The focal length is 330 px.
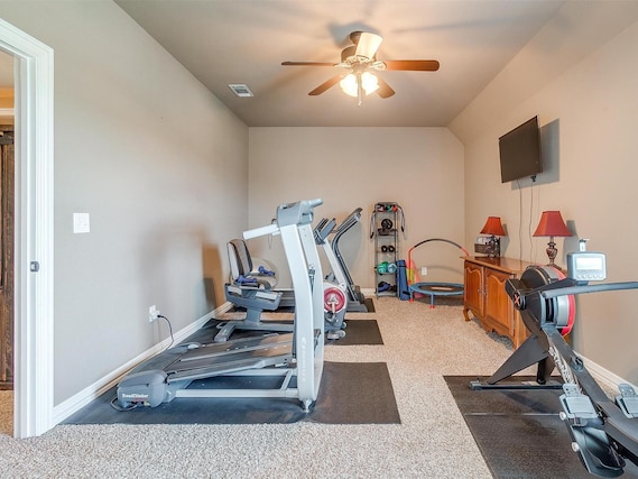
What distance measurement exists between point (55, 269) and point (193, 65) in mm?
2474

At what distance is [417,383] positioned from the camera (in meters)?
2.47

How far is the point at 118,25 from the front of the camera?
258cm

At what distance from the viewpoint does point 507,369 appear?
2.20m

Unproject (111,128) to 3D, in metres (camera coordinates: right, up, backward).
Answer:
(-1.52, 0.81, -2.51)

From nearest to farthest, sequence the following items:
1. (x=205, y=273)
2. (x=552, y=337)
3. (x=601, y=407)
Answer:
1. (x=601, y=407)
2. (x=552, y=337)
3. (x=205, y=273)

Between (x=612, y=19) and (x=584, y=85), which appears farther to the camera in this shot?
(x=584, y=85)

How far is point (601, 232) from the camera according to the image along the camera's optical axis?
247 centimetres

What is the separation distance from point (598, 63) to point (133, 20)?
12.1 ft

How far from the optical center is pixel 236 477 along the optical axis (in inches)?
62.6

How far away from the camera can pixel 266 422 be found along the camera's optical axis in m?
2.03

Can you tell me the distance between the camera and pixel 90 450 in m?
1.81

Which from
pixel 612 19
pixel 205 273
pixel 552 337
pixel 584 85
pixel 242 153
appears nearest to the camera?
pixel 552 337

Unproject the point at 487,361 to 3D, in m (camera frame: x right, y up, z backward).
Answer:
(1.48, -1.07, -2.85)

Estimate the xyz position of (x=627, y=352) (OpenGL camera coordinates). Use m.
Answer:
(2.15, -0.79, -2.23)

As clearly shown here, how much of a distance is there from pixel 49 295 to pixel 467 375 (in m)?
2.89

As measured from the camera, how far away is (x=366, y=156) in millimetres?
5665

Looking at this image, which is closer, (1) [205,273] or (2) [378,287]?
(1) [205,273]

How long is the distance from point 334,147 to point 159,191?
3.29m

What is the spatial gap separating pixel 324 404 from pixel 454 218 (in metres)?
4.33

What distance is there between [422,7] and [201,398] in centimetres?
324

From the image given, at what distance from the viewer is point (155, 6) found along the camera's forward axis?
2.56 metres
